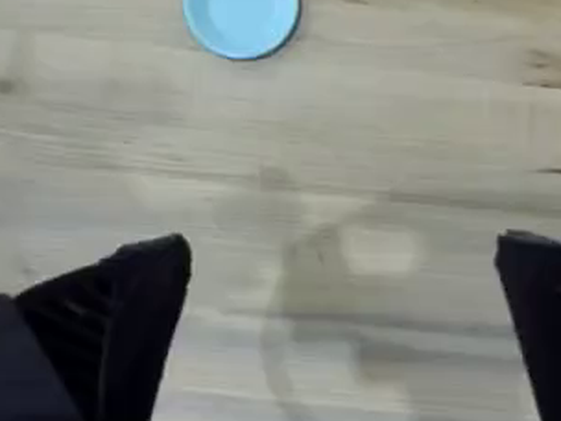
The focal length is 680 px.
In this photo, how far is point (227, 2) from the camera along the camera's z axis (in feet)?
1.556

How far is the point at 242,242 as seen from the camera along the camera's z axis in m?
0.474

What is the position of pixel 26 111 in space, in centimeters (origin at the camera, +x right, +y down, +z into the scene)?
(-17.5, -6.9, 48.5)

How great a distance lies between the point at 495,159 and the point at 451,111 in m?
0.046

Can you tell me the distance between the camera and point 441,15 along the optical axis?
0.471 m

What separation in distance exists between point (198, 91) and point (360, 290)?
0.590 feet

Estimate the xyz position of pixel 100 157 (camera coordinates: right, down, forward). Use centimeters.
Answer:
(-12.4, -3.7, 48.1)

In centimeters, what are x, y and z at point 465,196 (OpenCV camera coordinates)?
(13.1, -1.0, 46.6)

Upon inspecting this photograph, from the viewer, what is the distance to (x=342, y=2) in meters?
0.475

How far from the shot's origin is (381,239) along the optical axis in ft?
1.536

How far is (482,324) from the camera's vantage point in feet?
1.517

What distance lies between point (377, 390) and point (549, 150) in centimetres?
20.8

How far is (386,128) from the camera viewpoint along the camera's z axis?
471mm

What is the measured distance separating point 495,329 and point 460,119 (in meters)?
0.150

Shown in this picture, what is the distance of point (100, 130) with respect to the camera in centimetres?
48.1

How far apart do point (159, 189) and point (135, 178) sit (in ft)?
0.060

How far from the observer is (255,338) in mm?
471

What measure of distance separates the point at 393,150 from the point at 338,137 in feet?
0.131
